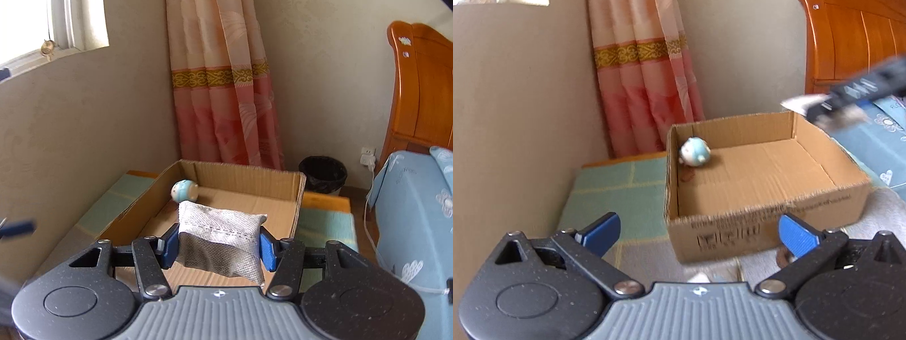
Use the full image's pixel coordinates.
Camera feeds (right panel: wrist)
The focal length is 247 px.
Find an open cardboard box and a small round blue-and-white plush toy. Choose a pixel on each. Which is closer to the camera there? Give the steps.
Open cardboard box: pixel (769, 209), depth: about 24.5 cm
Small round blue-and-white plush toy: pixel (695, 153), depth: about 41.2 cm
Comparison: 24.5 < 41.2
Closer to the camera: open cardboard box
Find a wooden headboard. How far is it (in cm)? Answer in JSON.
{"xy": [861, 33], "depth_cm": 97.3}
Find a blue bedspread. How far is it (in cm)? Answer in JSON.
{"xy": [901, 159], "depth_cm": 59.3}
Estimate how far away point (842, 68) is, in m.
1.026
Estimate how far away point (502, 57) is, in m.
0.242
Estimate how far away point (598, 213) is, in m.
0.363
